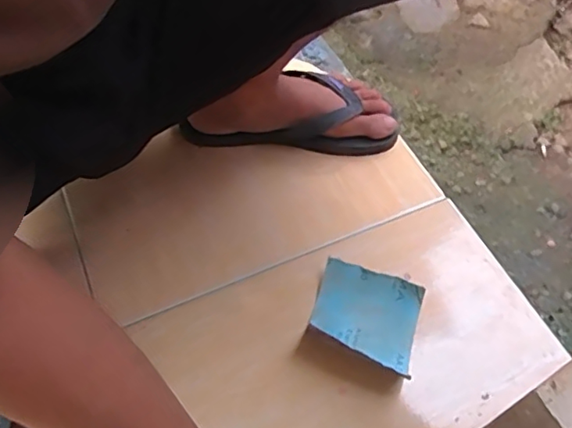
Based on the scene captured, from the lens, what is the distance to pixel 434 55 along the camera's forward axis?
1417 mm

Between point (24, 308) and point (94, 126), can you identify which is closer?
point (24, 308)

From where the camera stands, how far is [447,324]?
543 millimetres

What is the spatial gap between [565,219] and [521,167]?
15.9cm

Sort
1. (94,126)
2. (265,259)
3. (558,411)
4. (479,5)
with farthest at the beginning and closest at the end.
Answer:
(479,5), (265,259), (94,126), (558,411)

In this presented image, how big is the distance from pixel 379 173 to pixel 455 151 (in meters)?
0.70

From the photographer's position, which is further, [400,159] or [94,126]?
[400,159]

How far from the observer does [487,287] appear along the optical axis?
1.860ft

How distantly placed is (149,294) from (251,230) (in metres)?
0.13

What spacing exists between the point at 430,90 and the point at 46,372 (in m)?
1.25

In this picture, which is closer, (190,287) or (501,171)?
(190,287)

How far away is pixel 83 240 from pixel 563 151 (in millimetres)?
1187

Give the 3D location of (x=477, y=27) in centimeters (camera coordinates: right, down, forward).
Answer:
(50.5, -49.1, 144.9)

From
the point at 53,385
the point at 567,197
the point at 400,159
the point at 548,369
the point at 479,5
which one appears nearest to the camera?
the point at 53,385

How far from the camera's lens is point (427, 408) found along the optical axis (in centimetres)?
49.8

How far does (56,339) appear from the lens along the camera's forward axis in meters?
0.33

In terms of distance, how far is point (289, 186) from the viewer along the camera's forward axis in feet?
2.10

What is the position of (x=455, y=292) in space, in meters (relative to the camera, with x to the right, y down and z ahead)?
(0.174, 0.081, 0.565)

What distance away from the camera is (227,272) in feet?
1.91

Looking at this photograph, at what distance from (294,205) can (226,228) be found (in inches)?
3.18

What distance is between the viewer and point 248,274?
1.908ft

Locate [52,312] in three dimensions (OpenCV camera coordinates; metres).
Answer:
(-0.143, 0.060, 0.336)

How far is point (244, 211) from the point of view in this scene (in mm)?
623
